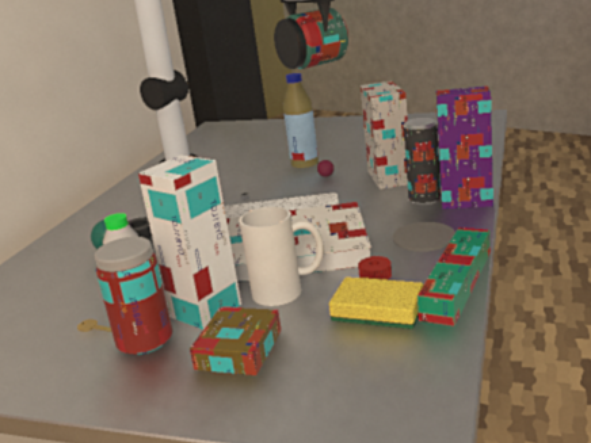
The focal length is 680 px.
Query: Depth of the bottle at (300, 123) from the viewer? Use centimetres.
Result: About 131.2 cm.
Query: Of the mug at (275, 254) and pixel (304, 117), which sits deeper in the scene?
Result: Pixel (304, 117).
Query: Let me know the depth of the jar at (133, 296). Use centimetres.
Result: About 77.0 cm.
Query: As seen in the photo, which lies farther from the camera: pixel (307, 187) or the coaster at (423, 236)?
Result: Pixel (307, 187).
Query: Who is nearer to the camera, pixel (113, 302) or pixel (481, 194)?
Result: Pixel (113, 302).
